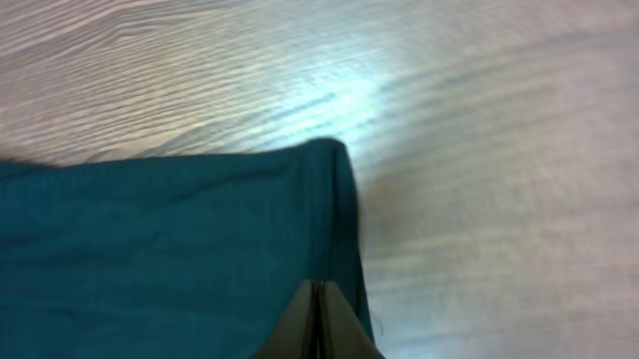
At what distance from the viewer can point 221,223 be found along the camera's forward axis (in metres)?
0.25

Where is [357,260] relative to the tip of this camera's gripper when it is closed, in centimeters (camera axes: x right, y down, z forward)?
(3.1, 2.6, 14.5)

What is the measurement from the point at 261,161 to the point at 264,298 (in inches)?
4.20

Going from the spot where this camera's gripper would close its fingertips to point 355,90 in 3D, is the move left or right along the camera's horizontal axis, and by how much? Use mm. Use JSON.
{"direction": "right", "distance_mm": 28}

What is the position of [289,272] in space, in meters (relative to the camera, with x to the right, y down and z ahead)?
(-0.021, 0.072, 0.247)

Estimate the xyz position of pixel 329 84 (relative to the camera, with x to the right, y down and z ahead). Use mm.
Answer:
(10, -68, 233)

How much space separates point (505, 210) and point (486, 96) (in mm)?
81

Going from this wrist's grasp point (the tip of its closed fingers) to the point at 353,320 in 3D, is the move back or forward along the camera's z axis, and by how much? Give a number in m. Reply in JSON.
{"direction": "back", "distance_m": 0.027}

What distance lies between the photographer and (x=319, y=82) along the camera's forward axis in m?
0.23

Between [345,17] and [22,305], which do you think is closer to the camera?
[345,17]

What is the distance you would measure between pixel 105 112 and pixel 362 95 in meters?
0.20

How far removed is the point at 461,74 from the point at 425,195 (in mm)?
88

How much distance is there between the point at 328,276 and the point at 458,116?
0.15 m

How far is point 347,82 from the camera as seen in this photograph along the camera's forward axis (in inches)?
9.12

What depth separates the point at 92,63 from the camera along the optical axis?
0.833ft

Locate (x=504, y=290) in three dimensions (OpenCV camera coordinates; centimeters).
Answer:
(13.5, 8.1, 23.0)

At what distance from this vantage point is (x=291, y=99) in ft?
0.78

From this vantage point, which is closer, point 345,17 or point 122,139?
point 345,17

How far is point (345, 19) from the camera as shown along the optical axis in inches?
8.99

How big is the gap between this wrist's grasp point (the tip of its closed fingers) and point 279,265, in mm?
158

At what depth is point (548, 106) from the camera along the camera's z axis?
217mm

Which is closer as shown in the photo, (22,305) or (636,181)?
(636,181)

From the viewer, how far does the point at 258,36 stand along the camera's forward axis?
0.777 ft

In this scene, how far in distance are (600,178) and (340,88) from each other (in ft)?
0.61

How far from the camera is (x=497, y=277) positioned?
23.0 centimetres
